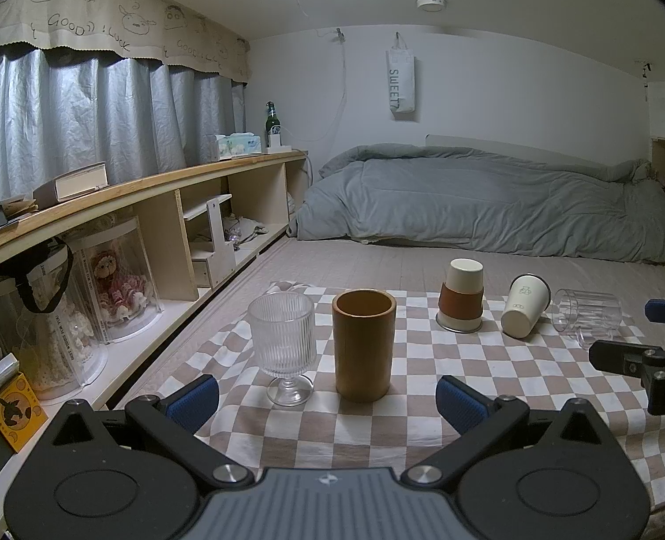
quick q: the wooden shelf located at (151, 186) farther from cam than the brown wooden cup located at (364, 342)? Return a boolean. true
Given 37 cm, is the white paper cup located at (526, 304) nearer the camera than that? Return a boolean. false
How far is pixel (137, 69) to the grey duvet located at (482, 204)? 126.5 cm
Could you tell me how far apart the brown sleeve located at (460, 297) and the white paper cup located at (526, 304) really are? 11.4 cm
